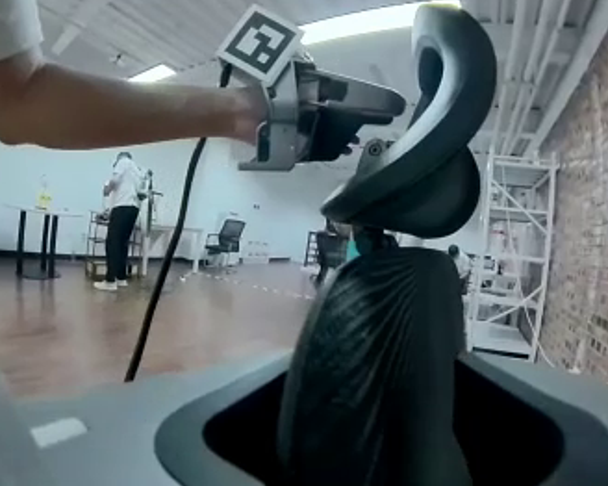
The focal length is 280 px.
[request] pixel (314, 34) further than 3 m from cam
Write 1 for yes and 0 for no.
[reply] 0
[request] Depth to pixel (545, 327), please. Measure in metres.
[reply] Maybe 1.70 m.
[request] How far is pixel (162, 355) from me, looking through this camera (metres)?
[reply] I'd estimate 1.96 m.
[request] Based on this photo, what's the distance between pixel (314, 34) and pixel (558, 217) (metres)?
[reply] roughly 2.40 m
